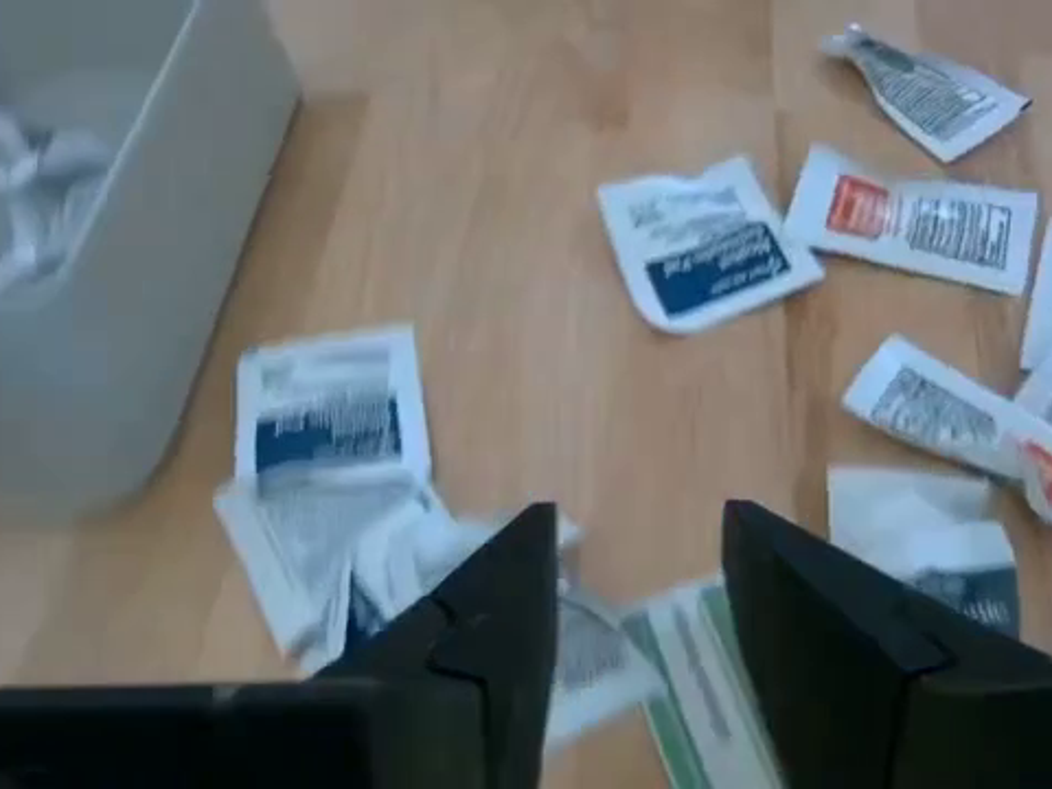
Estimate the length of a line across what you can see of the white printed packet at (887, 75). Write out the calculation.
Real size ≈ 6.3 cm
Opposite edges: (824, 40), (992, 134)
Apparent size = sqrt((992 - 824)^2 + (134 - 40)^2) = 193 px
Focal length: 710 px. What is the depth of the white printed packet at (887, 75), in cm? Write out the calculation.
Depth = focal length * real size / apparent size = 710 * 6.3 / 193 = 23.2 cm
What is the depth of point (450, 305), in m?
0.207
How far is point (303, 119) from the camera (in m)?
0.253
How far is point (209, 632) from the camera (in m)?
0.171
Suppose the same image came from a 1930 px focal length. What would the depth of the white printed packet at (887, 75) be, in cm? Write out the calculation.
Depth = focal length * real size / apparent size = 1930 * 6.3 / 193 = 63.0 cm
